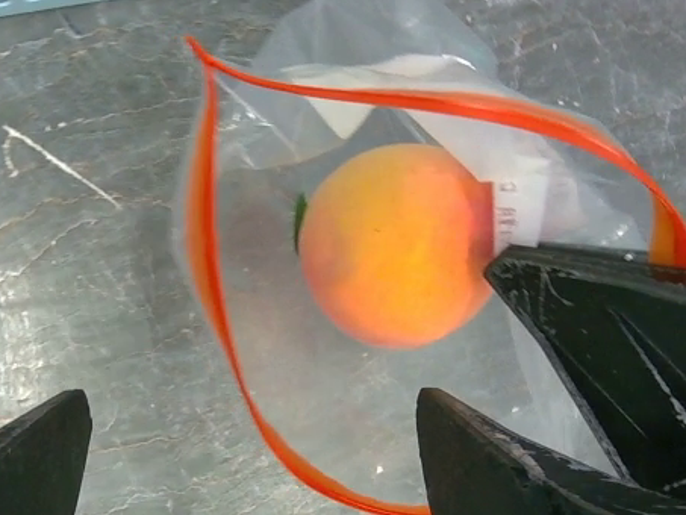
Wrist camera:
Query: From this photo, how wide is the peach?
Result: Close to 67 millimeters.
